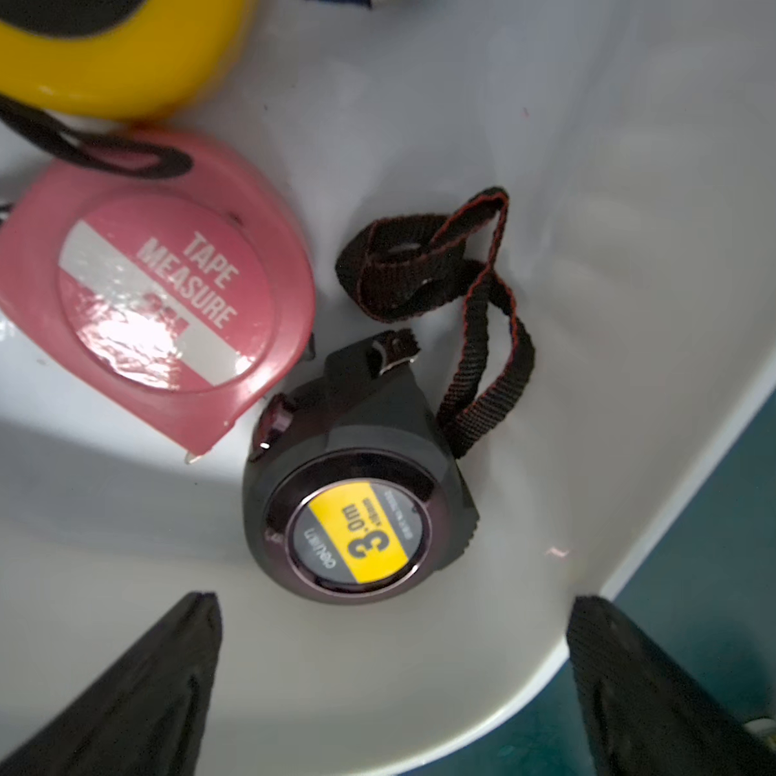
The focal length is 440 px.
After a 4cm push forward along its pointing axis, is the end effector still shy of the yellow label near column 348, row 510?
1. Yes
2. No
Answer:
2
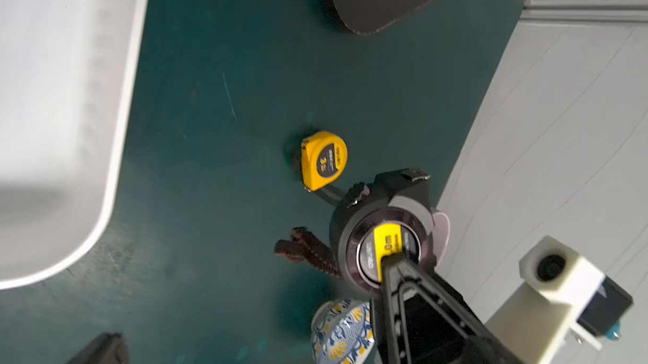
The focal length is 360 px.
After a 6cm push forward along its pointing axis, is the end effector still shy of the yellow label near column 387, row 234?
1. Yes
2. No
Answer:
1
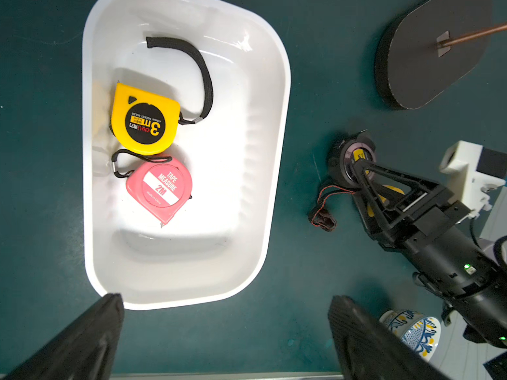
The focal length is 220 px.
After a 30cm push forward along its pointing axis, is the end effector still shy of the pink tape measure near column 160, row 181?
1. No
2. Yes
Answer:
1
